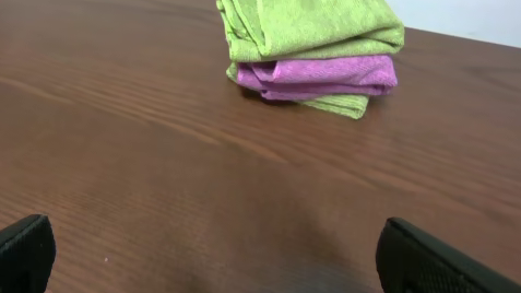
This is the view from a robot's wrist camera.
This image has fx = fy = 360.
the lime-green cloth @ (x=346, y=104) depth from viewpoint:
0.360 m
the pink-purple cloth @ (x=293, y=79) length:
0.147 m
depth to the pink-purple cloth @ (x=293, y=79):
0.322 m
